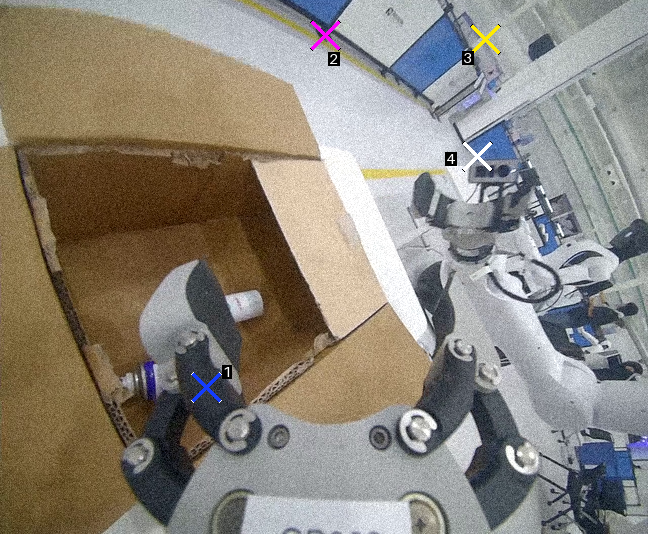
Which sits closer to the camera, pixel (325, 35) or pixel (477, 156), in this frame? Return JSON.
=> {"result": "pixel (325, 35)"}
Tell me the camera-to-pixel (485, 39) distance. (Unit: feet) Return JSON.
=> {"result_ft": 12.5}
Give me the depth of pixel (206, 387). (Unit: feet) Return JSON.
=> {"result_ft": 0.2}
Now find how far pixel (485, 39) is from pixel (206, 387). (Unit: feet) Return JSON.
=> {"result_ft": 20.0}
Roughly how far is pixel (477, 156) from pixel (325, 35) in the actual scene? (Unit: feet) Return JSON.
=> {"result_ft": 15.6}
